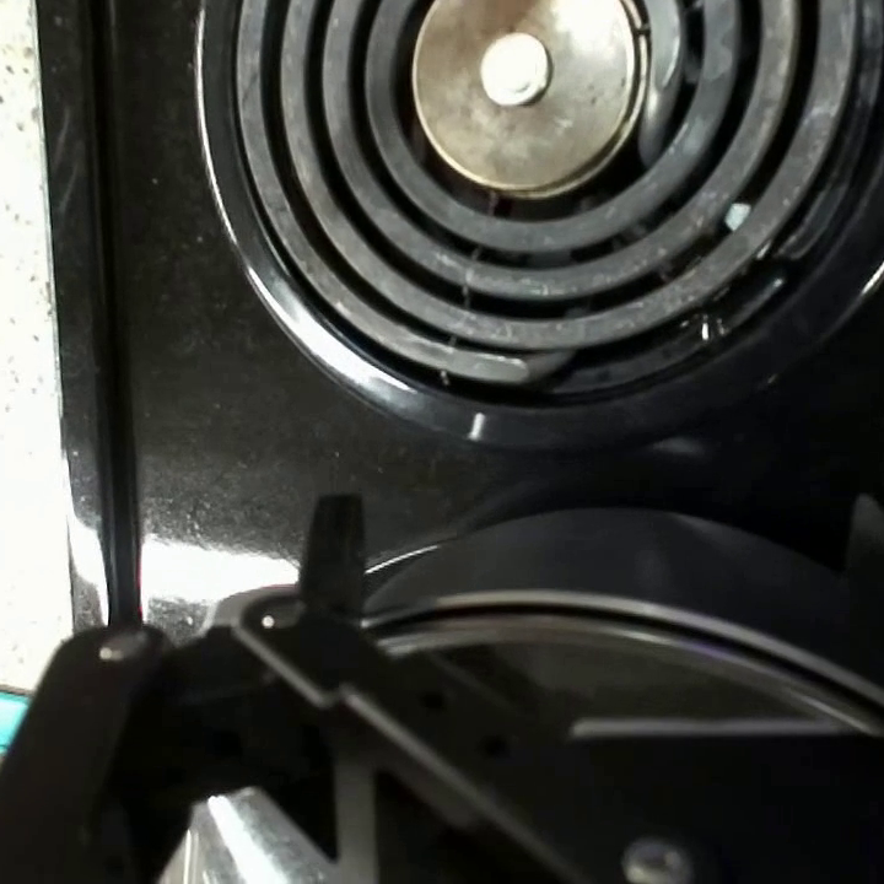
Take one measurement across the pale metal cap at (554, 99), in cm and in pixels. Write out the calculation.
Real size ≈ 5.3 cm
Endpoints: (413, 99), (639, 99)
Size in the image = 639 − 413 = 226 px
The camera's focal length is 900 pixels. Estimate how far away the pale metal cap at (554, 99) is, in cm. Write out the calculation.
Distance from the camera = focal length × real size ÷ size in the image = 900 × 5.3 ÷ 226 = 21.1 cm
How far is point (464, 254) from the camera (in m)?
0.226
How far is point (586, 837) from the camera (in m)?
0.072
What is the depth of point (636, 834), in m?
0.072
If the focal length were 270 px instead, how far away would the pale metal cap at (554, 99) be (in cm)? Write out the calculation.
Distance from the camera = focal length × real size ÷ size in the image = 270 × 5.3 ÷ 226 = 6.3 cm
